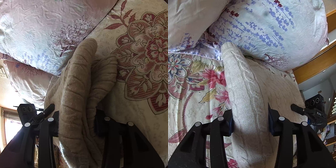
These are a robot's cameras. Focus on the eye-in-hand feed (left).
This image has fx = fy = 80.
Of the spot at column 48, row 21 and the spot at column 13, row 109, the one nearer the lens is the spot at column 48, row 21.
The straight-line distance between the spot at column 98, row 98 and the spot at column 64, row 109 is 4.2 centimetres.
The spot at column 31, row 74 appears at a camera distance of 30.0 centimetres.
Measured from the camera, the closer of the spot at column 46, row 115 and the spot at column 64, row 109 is the spot at column 64, row 109.
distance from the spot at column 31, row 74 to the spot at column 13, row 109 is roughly 352.2 centimetres
